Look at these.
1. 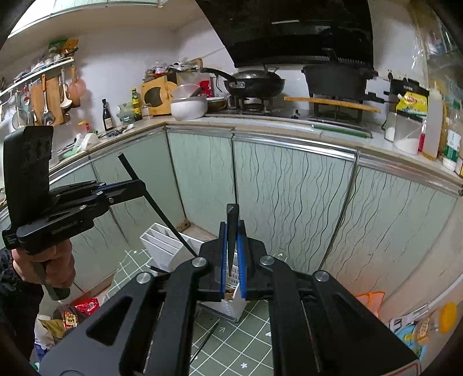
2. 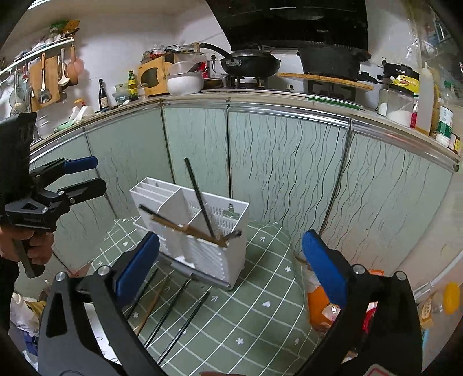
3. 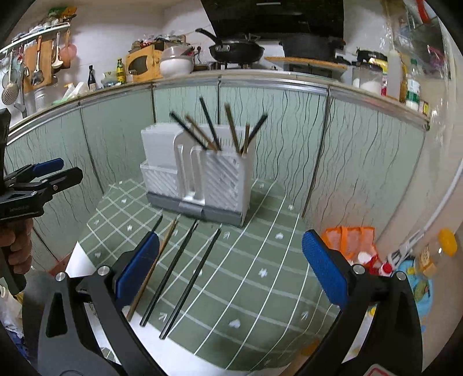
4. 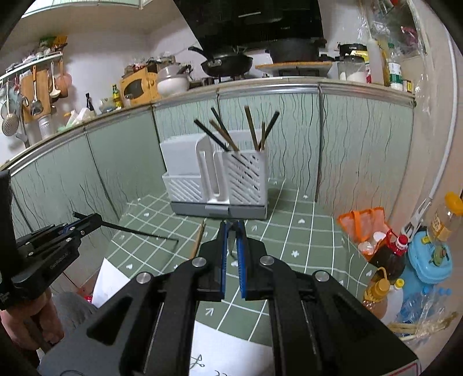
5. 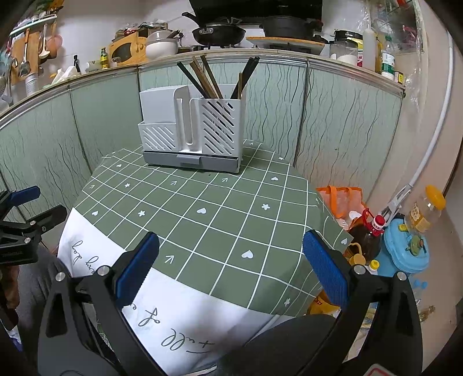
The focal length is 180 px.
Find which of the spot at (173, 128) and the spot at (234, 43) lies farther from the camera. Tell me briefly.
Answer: the spot at (234, 43)
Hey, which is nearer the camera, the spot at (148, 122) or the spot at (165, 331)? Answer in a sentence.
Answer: It's the spot at (165, 331).
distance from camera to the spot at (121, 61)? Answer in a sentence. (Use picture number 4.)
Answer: The camera is 1055 mm from the spot at (121, 61).
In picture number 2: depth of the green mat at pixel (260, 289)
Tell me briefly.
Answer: About 328 mm from the camera.
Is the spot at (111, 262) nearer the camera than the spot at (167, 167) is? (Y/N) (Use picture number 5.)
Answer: Y
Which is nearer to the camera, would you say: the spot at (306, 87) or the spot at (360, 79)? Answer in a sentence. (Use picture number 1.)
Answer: The spot at (360, 79) is in front.
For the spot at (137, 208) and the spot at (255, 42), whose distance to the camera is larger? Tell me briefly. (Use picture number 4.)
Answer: Looks like the spot at (255, 42).
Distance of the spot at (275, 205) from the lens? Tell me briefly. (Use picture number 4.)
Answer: Estimated at 432 mm.
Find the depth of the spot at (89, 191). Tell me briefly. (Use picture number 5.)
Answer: Approximately 326 mm.
